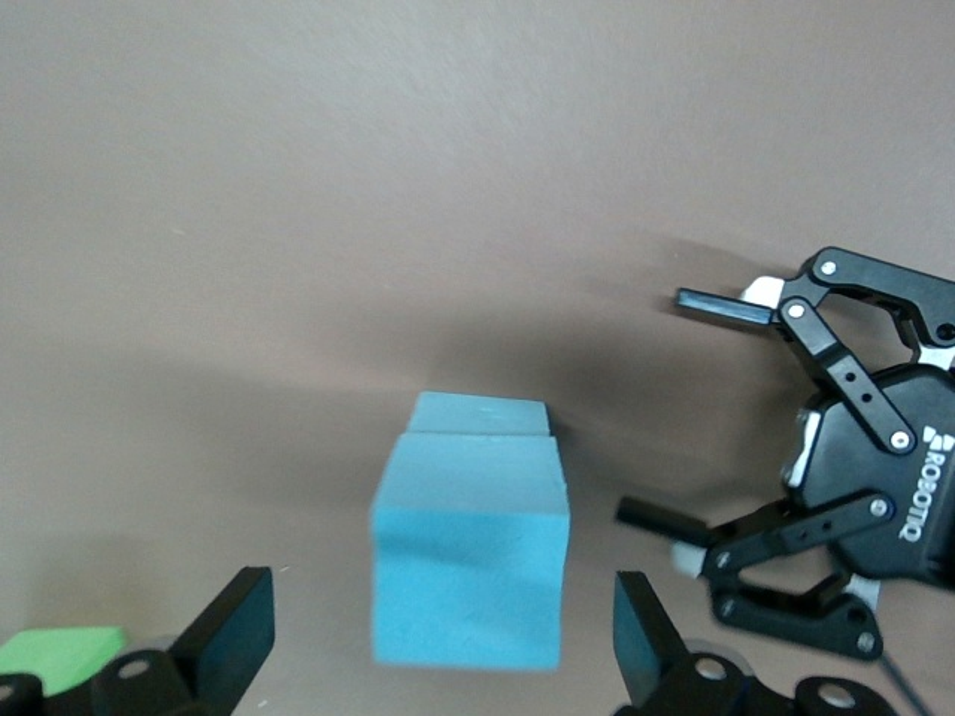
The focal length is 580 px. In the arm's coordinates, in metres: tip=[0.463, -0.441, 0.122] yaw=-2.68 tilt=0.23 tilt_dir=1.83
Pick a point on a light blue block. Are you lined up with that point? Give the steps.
Light blue block: at (455, 413)
Where the gripper would land: (453, 537)
Offset right in the image: about -0.007 m
Offset up in the image: about 0.006 m
Image right, in the arm's axes = (cos(yaw), sin(yaw)) = (cos(-2.68), sin(-2.68)) = (-0.895, -0.445)
Image up, in the arm's axes = (-sin(yaw), cos(yaw)) = (0.445, -0.895)
Move = offset right * image right + offset up * image up = -0.007 * (-0.895, -0.445) + 0.006 * (0.445, -0.895) = (0.009, -0.002) m
New position = tip + move = (0.463, -0.441) + (0.009, -0.002) = (0.472, -0.443) m
Distance to move = sqrt(0.009^2 + (-0.002)^2) = 0.009 m
Lined up (within 0.02 m)? 0.009 < 0.02, so yes
